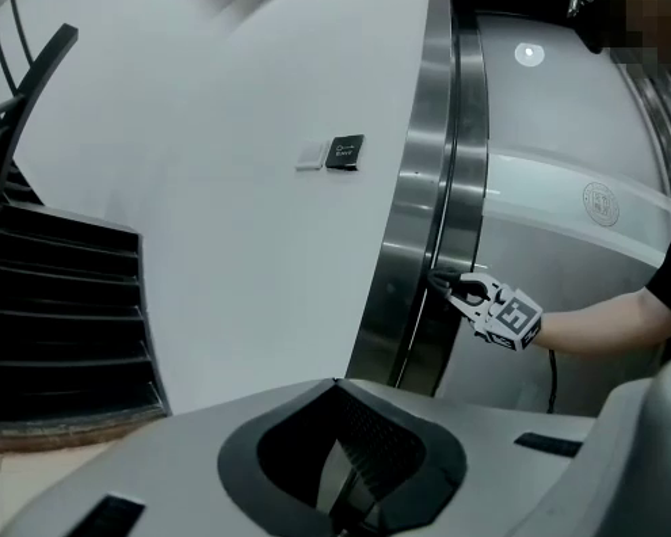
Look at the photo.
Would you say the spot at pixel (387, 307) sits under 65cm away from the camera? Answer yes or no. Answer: Yes
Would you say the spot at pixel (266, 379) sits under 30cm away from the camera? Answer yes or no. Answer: No
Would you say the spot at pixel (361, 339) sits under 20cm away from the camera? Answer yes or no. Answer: No
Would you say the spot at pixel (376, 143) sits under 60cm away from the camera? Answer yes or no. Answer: Yes
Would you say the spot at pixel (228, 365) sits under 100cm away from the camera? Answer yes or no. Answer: Yes
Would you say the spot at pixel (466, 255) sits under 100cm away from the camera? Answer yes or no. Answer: Yes
